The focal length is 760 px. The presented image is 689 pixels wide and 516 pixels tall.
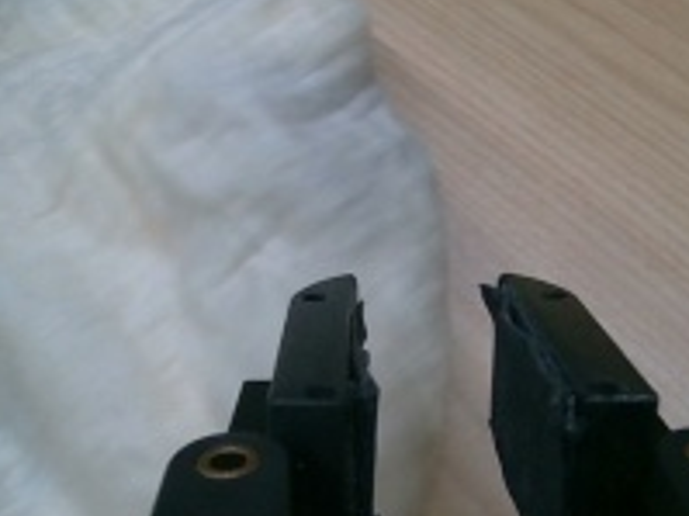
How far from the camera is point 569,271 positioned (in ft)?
0.54

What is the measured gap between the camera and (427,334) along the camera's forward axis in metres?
0.15

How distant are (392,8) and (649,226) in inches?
3.79

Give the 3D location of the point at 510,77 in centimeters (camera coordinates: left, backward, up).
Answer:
(-4.3, -19.6, 4.7)

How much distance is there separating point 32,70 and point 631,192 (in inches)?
6.22

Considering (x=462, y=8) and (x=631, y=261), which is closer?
(x=631, y=261)

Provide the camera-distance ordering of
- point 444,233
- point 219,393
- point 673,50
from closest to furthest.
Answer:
point 219,393, point 444,233, point 673,50

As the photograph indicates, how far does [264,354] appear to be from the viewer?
151mm

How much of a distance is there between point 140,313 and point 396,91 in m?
0.09

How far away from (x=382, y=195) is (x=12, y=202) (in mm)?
90

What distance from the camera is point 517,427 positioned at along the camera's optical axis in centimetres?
8.7

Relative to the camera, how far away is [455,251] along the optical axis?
170 millimetres

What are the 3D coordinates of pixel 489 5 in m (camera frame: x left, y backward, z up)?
(-0.041, -0.212, 0.071)

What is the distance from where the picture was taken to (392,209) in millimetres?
168

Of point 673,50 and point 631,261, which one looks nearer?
point 631,261

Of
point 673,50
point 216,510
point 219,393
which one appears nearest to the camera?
point 216,510

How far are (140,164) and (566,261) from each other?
0.10 meters

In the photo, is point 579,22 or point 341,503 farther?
point 579,22

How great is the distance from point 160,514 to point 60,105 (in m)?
0.16

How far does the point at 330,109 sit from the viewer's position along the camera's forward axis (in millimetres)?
177

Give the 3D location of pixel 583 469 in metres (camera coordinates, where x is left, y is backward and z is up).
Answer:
(-0.023, -0.071, -0.020)

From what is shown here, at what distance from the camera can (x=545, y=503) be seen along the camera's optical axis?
77 mm

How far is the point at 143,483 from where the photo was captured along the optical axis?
133 millimetres
